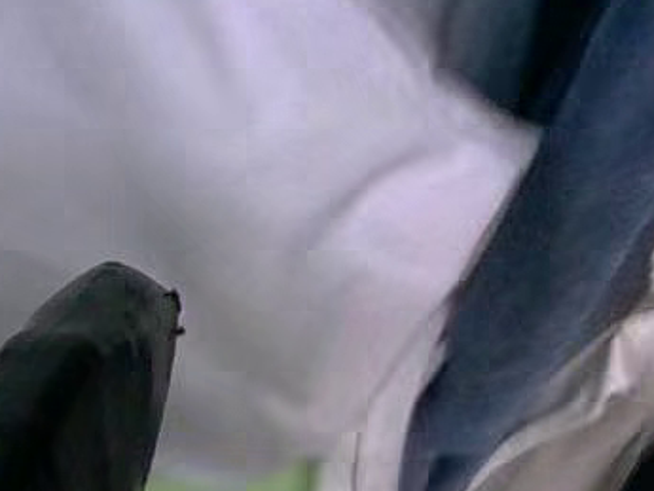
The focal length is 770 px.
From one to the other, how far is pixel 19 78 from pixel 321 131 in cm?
4.4

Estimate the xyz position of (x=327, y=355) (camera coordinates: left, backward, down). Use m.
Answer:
(0.000, -0.153, 0.022)

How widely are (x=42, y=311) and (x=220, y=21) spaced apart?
46 millimetres

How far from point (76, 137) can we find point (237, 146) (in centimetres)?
2.3

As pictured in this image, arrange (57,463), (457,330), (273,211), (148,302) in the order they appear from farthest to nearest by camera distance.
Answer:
(457,330) > (273,211) > (148,302) > (57,463)

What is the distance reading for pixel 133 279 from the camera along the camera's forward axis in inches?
3.62

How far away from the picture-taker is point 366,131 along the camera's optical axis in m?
0.13

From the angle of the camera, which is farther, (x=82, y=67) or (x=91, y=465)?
(x=82, y=67)

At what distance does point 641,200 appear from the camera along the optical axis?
14.2 centimetres

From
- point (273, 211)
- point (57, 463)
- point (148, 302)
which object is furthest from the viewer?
point (273, 211)

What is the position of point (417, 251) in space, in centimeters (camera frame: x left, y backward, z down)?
(-1.8, -14.9, 0.1)

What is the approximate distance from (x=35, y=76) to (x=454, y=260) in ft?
0.29

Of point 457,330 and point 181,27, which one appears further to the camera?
point 457,330

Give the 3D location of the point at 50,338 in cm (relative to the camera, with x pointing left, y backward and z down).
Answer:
(2.7, -7.6, 0.9)

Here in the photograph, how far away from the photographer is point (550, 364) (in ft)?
0.61

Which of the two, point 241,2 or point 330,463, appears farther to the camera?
point 330,463

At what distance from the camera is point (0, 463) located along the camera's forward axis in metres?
0.06

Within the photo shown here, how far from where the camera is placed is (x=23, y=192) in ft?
0.37

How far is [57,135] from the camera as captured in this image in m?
0.11

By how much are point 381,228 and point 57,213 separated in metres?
0.06

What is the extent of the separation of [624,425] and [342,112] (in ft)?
0.56

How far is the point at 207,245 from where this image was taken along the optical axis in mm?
126

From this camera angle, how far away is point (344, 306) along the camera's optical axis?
146mm
